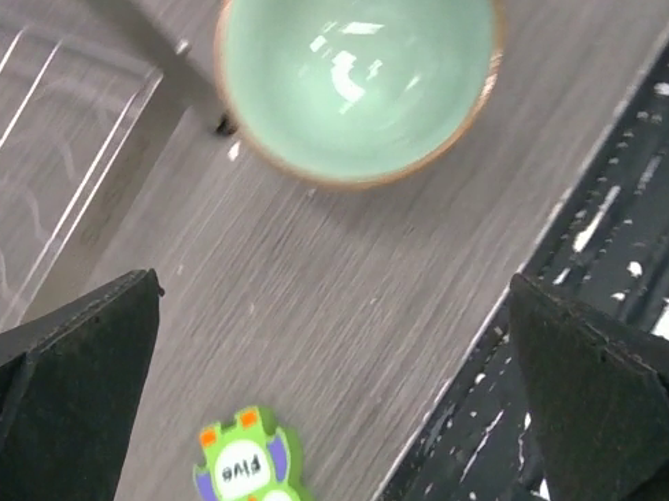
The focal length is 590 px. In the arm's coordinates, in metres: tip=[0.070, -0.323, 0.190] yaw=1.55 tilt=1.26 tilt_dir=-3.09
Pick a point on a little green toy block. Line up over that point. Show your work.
Little green toy block: at (250, 486)
Spot straight below the gripper: (416, 376)
Error right in the picture ~ -0.084 m
Error up in the picture ~ -0.053 m
Picture right, in the arm's axes = (cos(yaw), sin(yaw)) = (cos(1.55), sin(1.55)) = (0.021, 1.000)
Picture up, in the arm's axes = (-sin(yaw), cos(yaw)) = (-1.000, 0.021)
Move = error right * picture right + error up * picture up = -0.084 * (0.021, 1.000) + (-0.053) * (-1.000, 0.021) = (0.051, -0.085) m
Target = tip + move = (0.070, -0.323) + (0.051, -0.085) = (0.121, -0.408) m
Distance to move = sqrt(0.051**2 + (-0.085)**2) = 0.099 m
Lined up already (within 0.02 m)? 0.099 >= 0.02, so no
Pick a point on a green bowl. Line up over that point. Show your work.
Green bowl: at (359, 51)
Spot straight below the gripper: (416, 376)
Error right in the picture ~ -0.008 m
Error up in the picture ~ 0.137 m
Picture right, in the arm's axes = (cos(yaw), sin(yaw)) = (cos(1.55), sin(1.55)) = (0.021, 1.000)
Picture up, in the arm's axes = (-sin(yaw), cos(yaw)) = (-1.000, 0.021)
Move = error right * picture right + error up * picture up = -0.008 * (0.021, 1.000) + 0.137 * (-1.000, 0.021) = (-0.137, -0.005) m
Target = tip + move = (0.070, -0.323) + (-0.137, -0.005) = (-0.067, -0.328) m
Distance to move = sqrt((-0.137)**2 + (-0.005)**2) = 0.137 m
Lined up already (within 0.02 m)? 0.137 >= 0.02, so no
